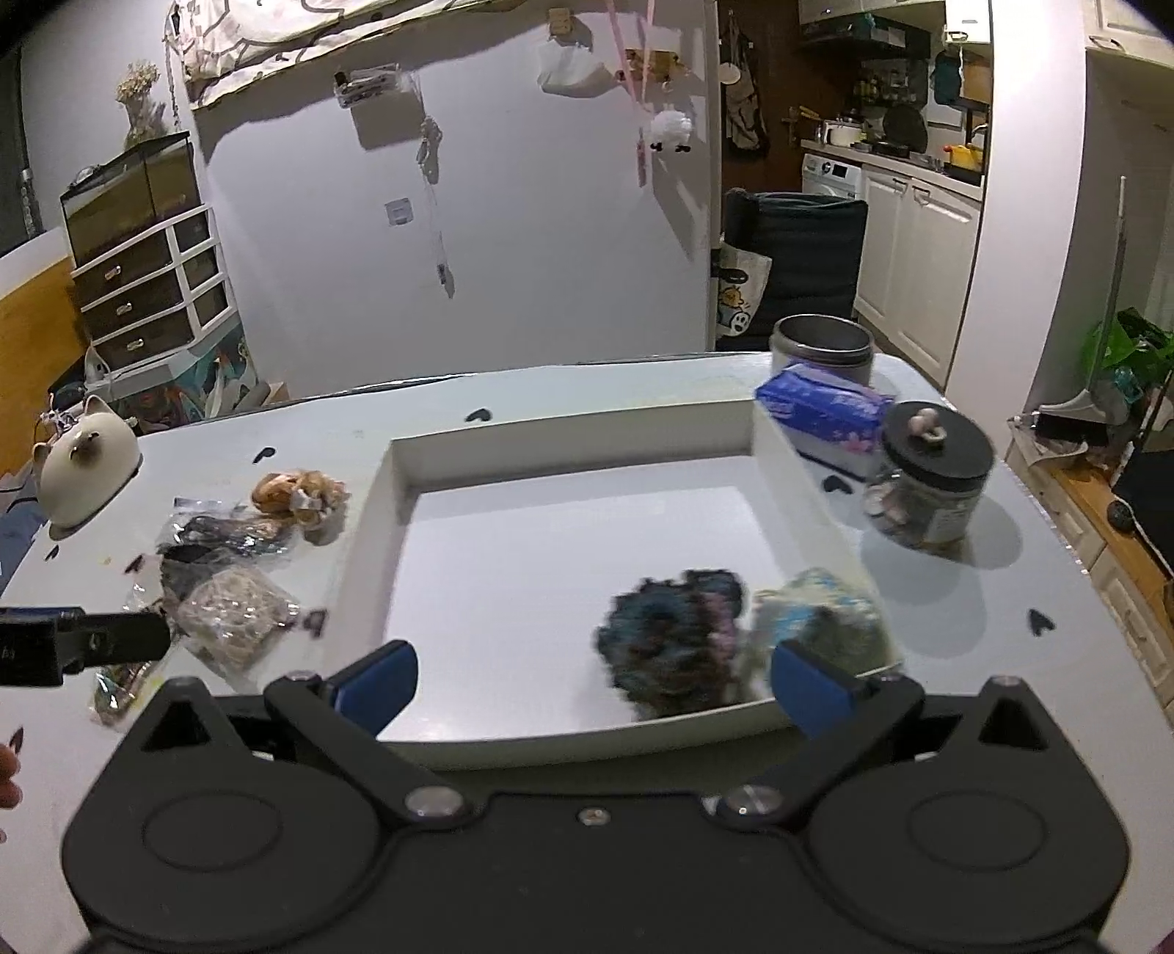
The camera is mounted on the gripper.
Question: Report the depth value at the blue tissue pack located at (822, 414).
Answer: 0.433m

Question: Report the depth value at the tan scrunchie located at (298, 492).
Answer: 0.420m

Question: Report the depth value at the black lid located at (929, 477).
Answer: 0.338m

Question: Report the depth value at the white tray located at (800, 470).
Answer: 0.380m

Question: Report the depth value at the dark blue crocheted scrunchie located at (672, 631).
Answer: 0.279m

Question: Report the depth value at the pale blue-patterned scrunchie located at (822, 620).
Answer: 0.253m

